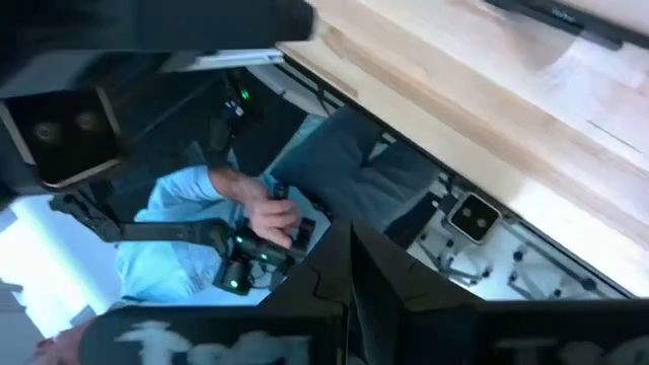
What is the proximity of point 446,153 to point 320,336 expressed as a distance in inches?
13.79

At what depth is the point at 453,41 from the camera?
239 millimetres

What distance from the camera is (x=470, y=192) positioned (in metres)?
0.362

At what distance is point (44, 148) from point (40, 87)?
0.046m

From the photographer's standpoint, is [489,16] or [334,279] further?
[489,16]

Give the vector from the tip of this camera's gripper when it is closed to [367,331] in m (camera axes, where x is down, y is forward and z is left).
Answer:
(0.019, -0.027, -0.001)

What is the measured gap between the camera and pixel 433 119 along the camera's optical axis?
0.326 meters

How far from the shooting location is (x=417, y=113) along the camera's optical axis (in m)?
0.337

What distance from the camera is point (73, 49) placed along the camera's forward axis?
0.082 meters

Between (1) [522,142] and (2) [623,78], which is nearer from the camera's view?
(2) [623,78]

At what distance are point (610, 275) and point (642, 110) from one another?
207 mm

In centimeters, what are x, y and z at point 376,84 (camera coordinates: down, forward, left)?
(-10.3, 35.1, -5.8)

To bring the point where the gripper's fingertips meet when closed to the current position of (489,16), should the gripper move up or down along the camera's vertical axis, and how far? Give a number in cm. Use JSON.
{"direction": "up", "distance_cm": 12.3}

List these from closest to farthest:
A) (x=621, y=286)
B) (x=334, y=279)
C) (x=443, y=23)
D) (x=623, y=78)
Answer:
(x=334, y=279), (x=623, y=78), (x=443, y=23), (x=621, y=286)

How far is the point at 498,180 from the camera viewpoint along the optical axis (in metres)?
0.327

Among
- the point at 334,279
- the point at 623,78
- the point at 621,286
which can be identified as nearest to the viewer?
the point at 334,279

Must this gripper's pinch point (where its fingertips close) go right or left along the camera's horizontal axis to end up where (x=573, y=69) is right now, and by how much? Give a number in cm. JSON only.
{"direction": "right", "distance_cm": 14.0}

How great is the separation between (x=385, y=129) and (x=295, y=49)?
15.5cm

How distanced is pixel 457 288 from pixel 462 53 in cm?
22.6

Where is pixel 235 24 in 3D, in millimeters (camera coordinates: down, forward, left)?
(-39, 82, 22)

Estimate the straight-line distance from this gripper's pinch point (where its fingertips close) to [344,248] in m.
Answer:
0.029

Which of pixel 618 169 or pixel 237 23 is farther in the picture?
pixel 618 169

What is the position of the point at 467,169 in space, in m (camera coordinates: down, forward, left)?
(-0.012, 0.350, -0.156)

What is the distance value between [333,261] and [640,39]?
19.9 centimetres

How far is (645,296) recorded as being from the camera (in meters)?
0.302

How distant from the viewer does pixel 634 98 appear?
184 mm

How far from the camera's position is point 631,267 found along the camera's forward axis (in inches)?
11.30
